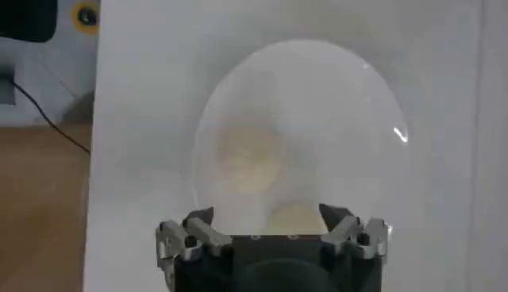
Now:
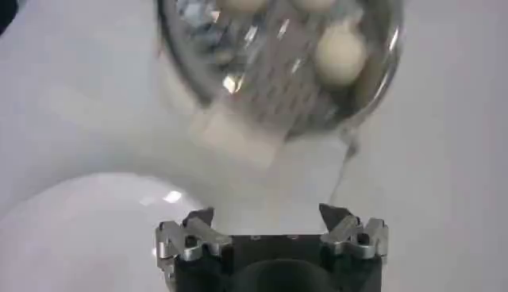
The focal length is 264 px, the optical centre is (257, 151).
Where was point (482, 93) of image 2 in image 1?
out of view
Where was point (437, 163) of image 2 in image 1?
out of view
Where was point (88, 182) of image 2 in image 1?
[255, 70]
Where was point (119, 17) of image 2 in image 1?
out of view
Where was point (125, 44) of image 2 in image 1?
out of view
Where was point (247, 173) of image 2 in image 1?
[394, 21]
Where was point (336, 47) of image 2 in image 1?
out of view
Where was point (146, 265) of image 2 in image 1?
[335, 145]
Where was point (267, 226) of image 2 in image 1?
[432, 76]
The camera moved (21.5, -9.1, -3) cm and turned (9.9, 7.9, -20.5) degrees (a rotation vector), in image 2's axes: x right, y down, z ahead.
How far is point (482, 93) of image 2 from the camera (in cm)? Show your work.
Match in image 1: out of view, so can't triangulate
Depth by eye ≈ 47.5 cm
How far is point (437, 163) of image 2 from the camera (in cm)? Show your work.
Match in image 1: out of view, so can't triangulate
Depth by eye ≈ 45.9 cm
